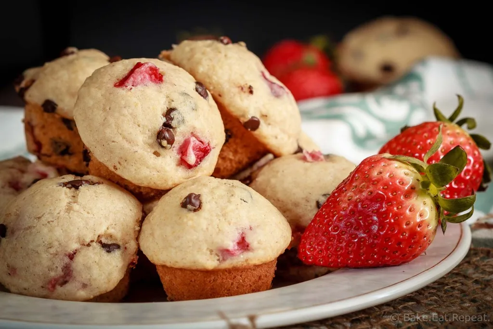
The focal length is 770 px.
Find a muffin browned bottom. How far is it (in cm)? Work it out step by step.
Position in the image: (214, 281)
Edge pixels: (162, 285), (273, 277)
Apparent span = √((273 - 162)² + (285 - 277)²) = 111 px
Actual span ≈ 3.3 cm
Depth = focal length · actual span / apparent span = 770 · 3.3 / 111 = 22.9 cm
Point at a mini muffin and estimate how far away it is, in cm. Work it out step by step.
Position in the image: (214, 240)
Edge pixels: (140, 242), (289, 237)
Apparent span = √((289 - 140)² + (242 - 237)²) = 149 px
Actual span ≈ 4.4 cm
Depth = focal length · actual span / apparent span = 770 · 4.4 / 149 = 22.7 cm
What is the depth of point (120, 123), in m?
0.24
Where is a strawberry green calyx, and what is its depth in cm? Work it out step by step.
Position in the image: (442, 179)
Edge pixels: (430, 149), (460, 222)
Apparent span = √((460 - 430)² + (222 - 149)²) = 79 px
Actual span ≈ 2.4 cm
Depth = focal length · actual span / apparent span = 770 · 2.4 / 79 = 23.4 cm
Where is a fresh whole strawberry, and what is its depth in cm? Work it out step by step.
Position in the image: (385, 212)
Edge pixels: (298, 256), (465, 163)
Apparent span = √((465 - 298)² + (256 - 163)²) = 191 px
Actual span ≈ 5.8 cm
Depth = focal length · actual span / apparent span = 770 · 5.8 / 191 = 23.4 cm
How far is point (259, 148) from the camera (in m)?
0.27
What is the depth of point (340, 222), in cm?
23.5
